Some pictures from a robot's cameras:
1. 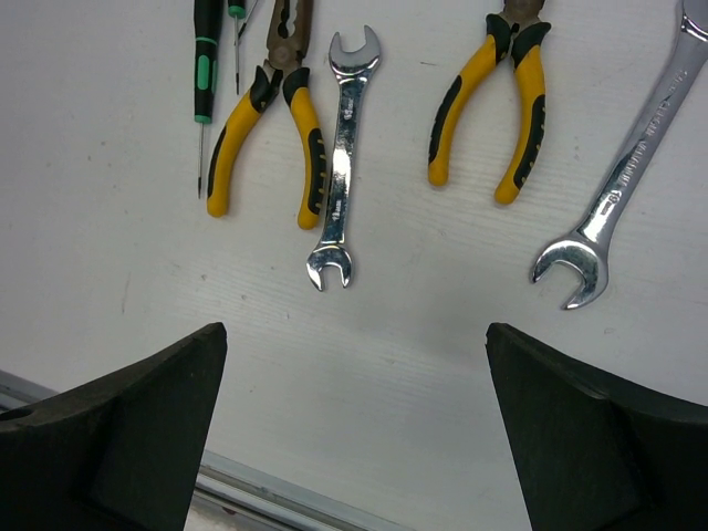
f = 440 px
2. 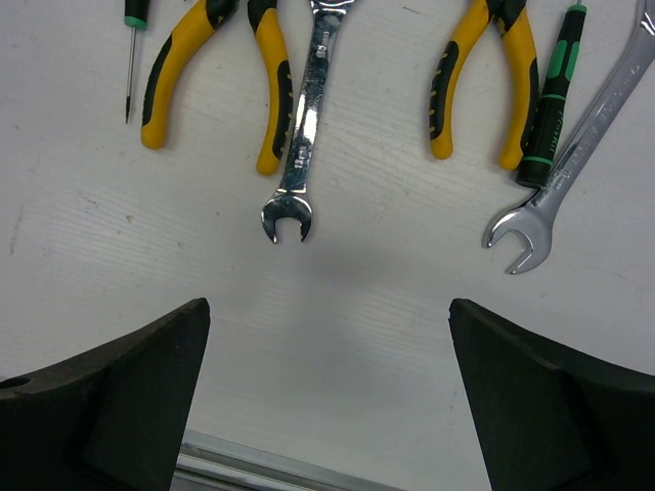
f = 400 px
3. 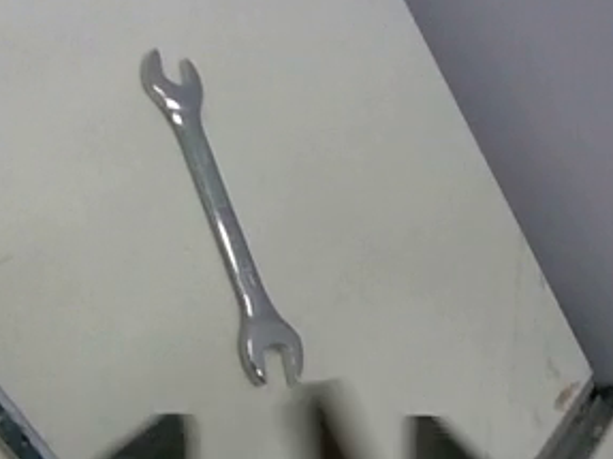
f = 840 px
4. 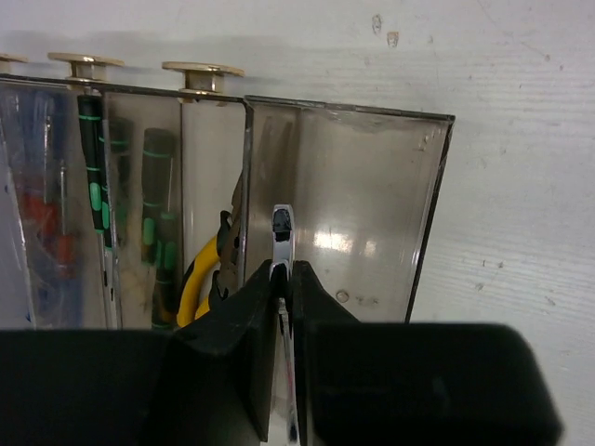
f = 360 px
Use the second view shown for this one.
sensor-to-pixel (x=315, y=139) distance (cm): 22
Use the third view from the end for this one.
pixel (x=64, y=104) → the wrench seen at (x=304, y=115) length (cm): 13
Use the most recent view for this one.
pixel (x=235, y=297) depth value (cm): 10
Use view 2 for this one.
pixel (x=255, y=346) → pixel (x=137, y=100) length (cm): 15
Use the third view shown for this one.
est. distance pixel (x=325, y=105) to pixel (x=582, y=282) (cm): 29
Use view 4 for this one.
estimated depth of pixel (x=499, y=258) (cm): 18
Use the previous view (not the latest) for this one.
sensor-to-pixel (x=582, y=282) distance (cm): 69
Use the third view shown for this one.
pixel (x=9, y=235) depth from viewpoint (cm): 35
